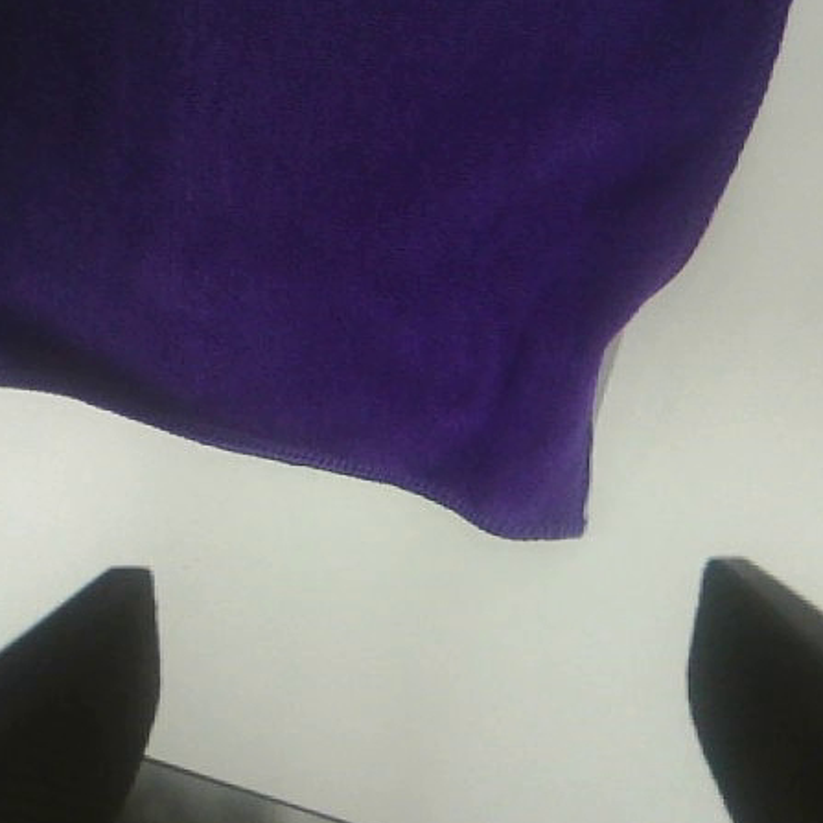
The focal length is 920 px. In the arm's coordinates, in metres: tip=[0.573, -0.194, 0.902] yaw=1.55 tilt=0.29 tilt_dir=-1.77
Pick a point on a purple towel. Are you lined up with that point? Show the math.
Purple towel: at (332, 225)
Going straight down, the gripper lands at: (562, 341)
Gap right in the picture ≈ -0.068 m
Gap up in the picture ≈ 0.030 m
Picture right, in the arm's axes = (cos(yaw), sin(yaw)) = (cos(1.55), sin(1.55)) = (0.021, 1.000)
Picture up, in the arm's axes = (-sin(yaw), cos(yaw)) = (-1.000, 0.021)
Move = gap right · picture right + gap up · picture up = -0.068 · (0.021, 1.000) + 0.030 · (-1.000, 0.021) = (-0.031, -0.067) m
New position = tip + move = (0.573, -0.194) + (-0.031, -0.067) = (0.542, -0.261) m
Distance to move = √((-0.031)² + (-0.067)²) = 0.074 m
Lined up (within 0.02 m)? 0.074 ≥ 0.02, so no
